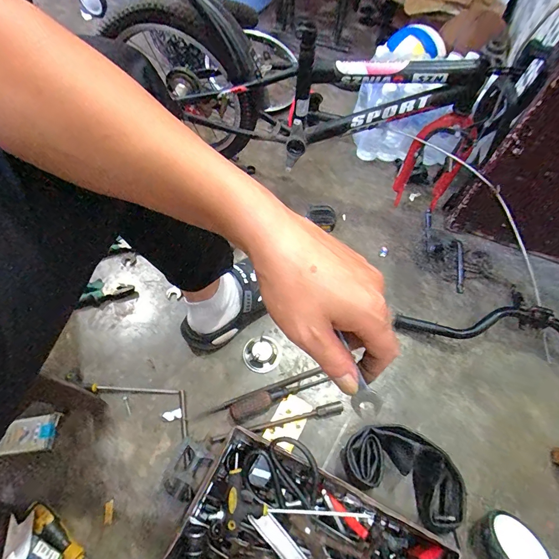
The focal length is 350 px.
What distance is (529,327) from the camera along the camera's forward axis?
2.339 feet

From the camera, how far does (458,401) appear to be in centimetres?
68.9

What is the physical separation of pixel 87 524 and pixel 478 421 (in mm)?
710

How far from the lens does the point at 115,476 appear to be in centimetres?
58.7

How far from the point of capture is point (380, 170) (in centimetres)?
102.9

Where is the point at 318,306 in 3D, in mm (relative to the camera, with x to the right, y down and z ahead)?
(25, 17, 219)

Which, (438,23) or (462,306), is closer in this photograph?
(462,306)

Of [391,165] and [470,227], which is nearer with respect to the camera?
[470,227]

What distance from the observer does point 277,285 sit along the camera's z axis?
21.8cm

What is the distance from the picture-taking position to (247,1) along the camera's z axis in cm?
113.1

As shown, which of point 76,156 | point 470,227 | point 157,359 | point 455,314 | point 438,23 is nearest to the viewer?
point 76,156

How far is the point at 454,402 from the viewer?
689 mm

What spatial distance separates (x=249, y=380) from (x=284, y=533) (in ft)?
0.83

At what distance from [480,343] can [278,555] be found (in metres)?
0.56

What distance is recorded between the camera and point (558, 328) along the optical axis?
72.6 centimetres

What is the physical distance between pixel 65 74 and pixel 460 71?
2.107ft

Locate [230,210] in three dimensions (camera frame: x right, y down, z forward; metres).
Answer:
(-0.031, -0.043, 0.217)

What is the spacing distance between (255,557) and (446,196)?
0.87 m

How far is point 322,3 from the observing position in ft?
4.33

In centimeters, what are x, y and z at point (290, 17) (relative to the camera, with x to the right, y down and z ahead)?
(3.6, -88.7, 117.5)

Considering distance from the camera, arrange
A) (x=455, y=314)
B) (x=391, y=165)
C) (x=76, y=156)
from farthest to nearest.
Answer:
1. (x=391, y=165)
2. (x=455, y=314)
3. (x=76, y=156)

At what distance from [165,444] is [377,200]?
2.591 feet
